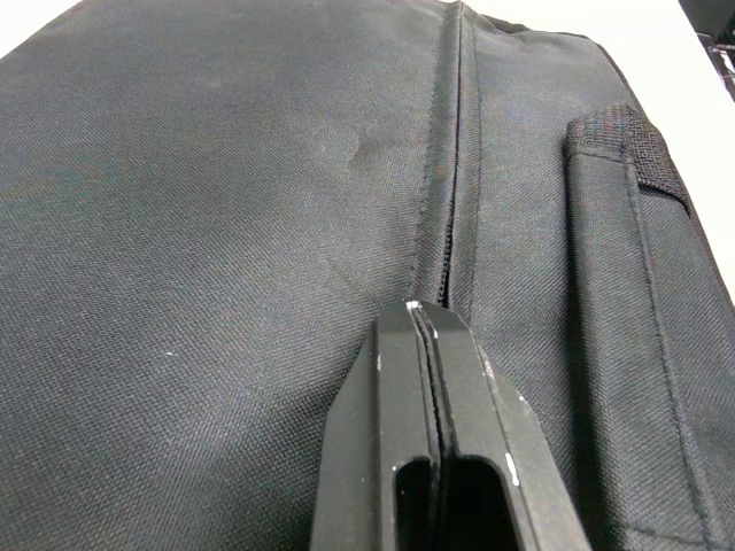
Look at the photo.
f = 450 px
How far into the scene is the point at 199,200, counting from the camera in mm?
Roughly 111 millimetres from the viewpoint.
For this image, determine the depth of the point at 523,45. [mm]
It's roughly 204 millimetres from the lens.
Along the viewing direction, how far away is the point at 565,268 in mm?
Close to 112 millimetres.
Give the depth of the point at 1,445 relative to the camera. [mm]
Looks like 75 millimetres.
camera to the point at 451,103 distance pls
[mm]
About 150 millimetres from the camera.
